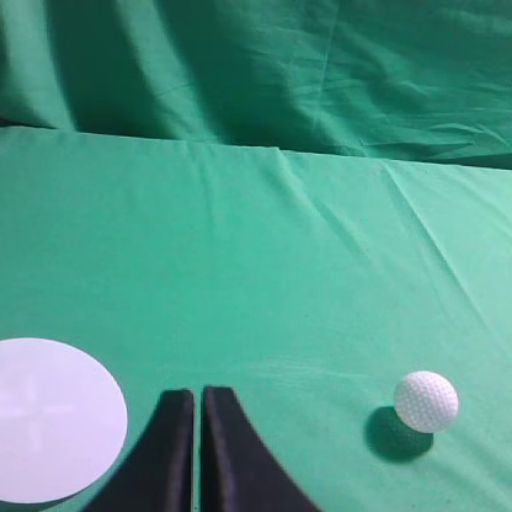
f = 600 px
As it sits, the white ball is 4.0 cm tall.
